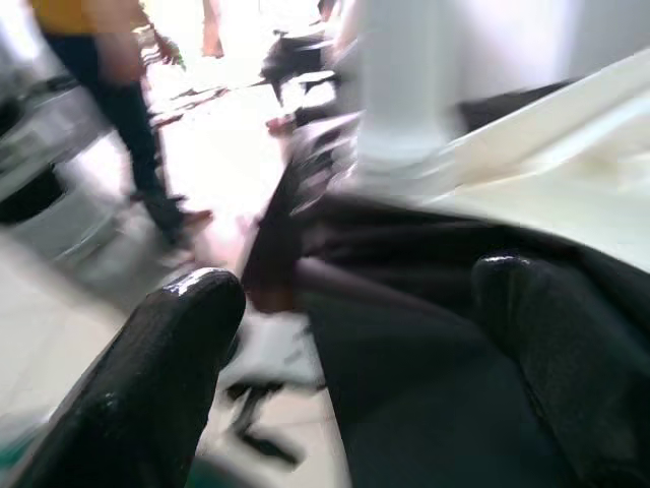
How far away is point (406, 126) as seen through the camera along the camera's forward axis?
16.4 centimetres

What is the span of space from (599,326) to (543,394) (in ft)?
0.072

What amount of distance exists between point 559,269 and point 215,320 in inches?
2.73

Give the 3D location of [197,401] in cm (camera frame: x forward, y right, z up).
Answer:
(7.8, -2.4, -3.1)

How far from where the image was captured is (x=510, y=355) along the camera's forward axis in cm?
9.3

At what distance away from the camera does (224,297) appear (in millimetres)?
93

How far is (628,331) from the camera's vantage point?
61mm

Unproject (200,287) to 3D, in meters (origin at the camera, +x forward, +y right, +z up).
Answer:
(0.083, -0.025, -0.010)

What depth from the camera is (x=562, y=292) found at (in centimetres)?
7.2

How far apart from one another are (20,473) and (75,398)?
0.011 metres

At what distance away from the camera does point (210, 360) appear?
0.085 meters

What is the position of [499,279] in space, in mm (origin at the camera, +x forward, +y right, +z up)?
(94, 40, -9)

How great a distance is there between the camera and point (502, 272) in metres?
0.093

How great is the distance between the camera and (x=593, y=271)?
74mm

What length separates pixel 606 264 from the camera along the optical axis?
0.075m

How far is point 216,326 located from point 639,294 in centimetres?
7.8
